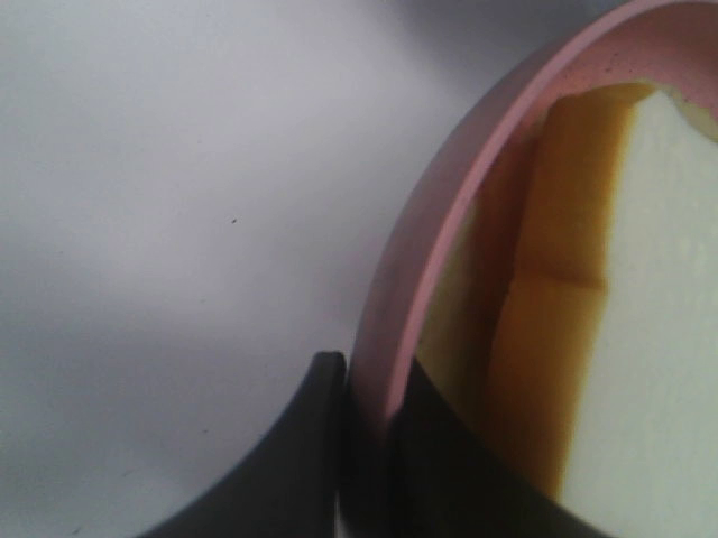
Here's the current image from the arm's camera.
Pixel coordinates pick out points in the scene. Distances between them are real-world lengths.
The direct distance between the point at (283,447) and the point at (141,76) works out to seventeen centimetres.
Weighing the point at (132,151) against the point at (423,389) for camera distance, the nearer is the point at (423,389).
The distance between the lens and the point at (160,39) is twenty centimetres.
Relative to the point at (283,447), the point at (141,76) is further back by twelve centimetres.
Measured from the camera, the point at (164,319) is twenty-three centimetres away.
Relative to the camera, the point at (101,126) sits at a depth of twenty centimetres.
